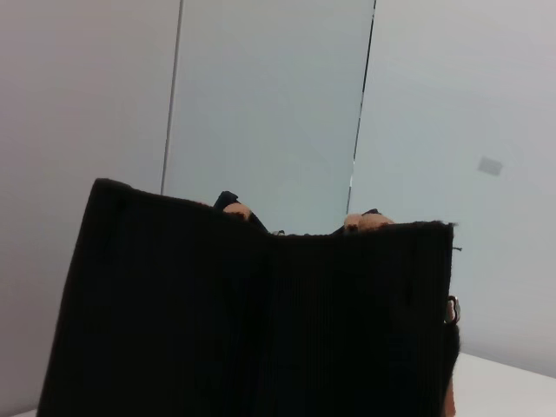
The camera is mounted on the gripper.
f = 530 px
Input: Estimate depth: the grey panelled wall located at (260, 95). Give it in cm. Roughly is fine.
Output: 60 cm
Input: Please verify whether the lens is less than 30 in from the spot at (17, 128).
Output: yes
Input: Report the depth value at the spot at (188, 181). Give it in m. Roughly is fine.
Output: 0.52 m
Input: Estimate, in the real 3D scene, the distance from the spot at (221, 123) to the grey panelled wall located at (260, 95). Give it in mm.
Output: 79 mm
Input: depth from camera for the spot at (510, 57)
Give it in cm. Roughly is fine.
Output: 75 cm
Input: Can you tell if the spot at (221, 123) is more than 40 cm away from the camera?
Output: yes
